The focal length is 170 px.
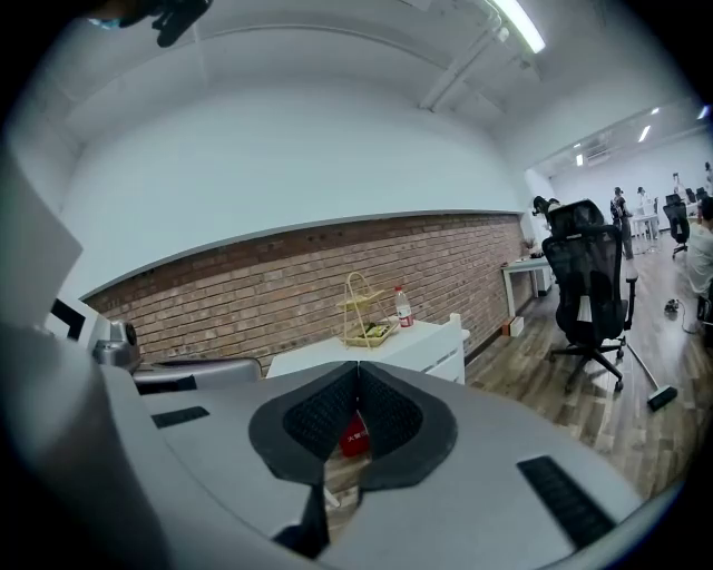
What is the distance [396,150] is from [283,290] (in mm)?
1327

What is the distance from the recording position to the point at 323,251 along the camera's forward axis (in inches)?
40.74

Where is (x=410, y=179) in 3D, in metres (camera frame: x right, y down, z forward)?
(0.398, -0.779, 1.143)

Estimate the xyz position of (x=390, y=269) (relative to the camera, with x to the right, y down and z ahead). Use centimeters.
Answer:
(22.7, -8.7, 117.2)

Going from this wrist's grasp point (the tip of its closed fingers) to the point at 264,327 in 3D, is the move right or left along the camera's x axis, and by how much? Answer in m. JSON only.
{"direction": "left", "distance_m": 0.532}

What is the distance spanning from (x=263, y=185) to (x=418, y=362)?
44.46 inches

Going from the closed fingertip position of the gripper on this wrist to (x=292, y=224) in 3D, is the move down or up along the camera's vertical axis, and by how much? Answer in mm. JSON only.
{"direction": "up", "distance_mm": 369}

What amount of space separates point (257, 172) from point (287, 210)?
32.8 cm

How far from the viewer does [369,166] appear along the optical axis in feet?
3.409

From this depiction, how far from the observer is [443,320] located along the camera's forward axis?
1.301 meters

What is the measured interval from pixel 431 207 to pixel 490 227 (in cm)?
113.1

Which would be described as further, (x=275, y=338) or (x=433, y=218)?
(x=433, y=218)

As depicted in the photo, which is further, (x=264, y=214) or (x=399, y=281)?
(x=399, y=281)

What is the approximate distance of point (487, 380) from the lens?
1080 millimetres

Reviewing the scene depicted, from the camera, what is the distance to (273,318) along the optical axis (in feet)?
2.983

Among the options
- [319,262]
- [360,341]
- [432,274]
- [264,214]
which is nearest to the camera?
[360,341]

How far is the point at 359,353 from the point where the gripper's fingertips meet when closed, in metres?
0.642

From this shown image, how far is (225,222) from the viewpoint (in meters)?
0.745

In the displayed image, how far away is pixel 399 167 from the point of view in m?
1.122

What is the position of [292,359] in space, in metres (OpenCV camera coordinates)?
(-0.337, 0.395, 0.795)

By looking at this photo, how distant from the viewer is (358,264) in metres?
1.100

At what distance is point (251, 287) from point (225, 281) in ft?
0.535

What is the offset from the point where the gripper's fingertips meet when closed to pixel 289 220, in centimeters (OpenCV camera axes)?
(-36.9, -38.7, 75.0)

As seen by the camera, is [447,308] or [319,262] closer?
[319,262]

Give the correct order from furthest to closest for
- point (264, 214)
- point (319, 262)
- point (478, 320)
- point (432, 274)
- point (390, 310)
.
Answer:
point (478, 320) → point (432, 274) → point (390, 310) → point (319, 262) → point (264, 214)

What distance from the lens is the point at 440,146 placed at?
1.325m

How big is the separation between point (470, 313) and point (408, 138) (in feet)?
5.563
